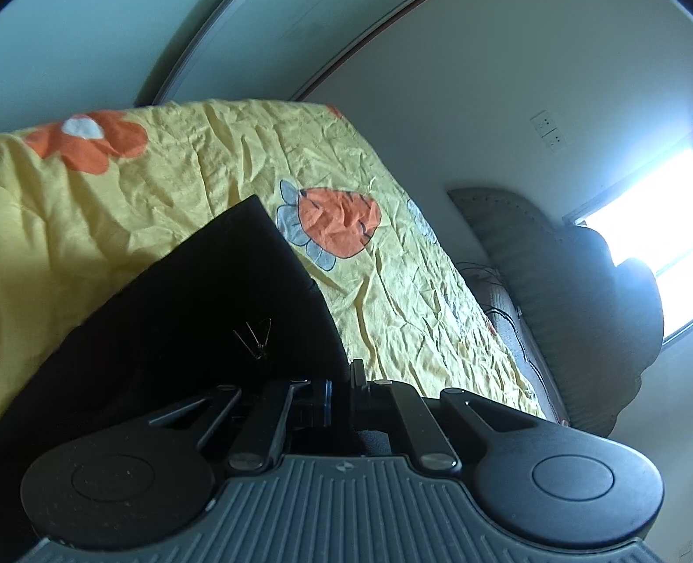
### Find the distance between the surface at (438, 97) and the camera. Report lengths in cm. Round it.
114 centimetres

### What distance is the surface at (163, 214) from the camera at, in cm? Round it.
18 centimetres

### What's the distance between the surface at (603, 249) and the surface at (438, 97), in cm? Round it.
100 centimetres

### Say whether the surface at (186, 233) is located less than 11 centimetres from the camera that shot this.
no

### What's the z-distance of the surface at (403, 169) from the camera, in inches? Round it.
52 inches

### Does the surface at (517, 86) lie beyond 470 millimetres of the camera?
yes

